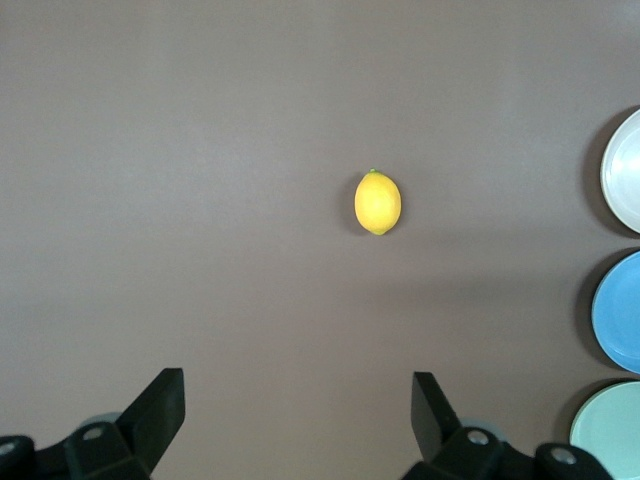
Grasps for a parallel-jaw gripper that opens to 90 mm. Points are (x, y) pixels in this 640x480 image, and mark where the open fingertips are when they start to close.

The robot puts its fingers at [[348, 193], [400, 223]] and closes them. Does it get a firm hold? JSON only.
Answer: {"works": true}

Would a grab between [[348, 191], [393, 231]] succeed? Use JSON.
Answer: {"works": true}

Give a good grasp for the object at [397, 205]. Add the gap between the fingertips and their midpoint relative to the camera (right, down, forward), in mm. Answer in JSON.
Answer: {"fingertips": [[362, 231], [391, 175]], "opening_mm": 90, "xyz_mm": [77, -59, 558]}

